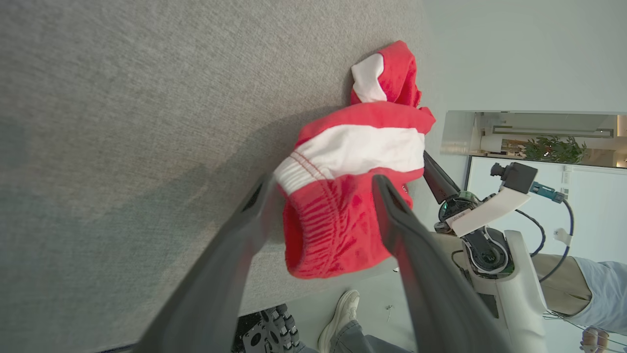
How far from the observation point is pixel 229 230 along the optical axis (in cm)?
7.5

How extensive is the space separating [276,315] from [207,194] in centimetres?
43.4

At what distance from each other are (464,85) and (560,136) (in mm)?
3574

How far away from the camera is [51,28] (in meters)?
0.077

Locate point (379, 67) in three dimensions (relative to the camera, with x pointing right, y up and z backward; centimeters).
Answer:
(5.5, 8.5, -19.9)

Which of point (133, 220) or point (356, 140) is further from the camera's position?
point (356, 140)

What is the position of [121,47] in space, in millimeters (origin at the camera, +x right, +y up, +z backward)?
(-77, 49, -93)

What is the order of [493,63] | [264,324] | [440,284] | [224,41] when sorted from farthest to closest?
[493,63] → [264,324] → [224,41] → [440,284]

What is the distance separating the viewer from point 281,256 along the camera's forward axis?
20.0 cm

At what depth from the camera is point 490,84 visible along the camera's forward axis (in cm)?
94.7

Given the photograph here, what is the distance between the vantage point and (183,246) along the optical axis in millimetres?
135

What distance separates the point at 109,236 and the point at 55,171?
36 millimetres

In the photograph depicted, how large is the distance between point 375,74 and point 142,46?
6.28 inches

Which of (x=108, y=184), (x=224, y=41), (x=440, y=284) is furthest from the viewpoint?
(x=224, y=41)

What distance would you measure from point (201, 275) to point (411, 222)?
0.208 ft

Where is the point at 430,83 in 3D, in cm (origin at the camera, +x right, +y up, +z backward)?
(21.9, 16.0, -44.3)

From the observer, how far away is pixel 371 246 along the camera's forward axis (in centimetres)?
14.8

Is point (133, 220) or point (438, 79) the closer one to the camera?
point (133, 220)

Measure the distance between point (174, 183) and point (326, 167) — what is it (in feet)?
0.260

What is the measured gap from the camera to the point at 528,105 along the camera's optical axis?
3.270ft

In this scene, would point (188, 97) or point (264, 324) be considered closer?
point (188, 97)

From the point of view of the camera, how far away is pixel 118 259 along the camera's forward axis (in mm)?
112

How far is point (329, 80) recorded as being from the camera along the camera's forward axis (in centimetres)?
19.3
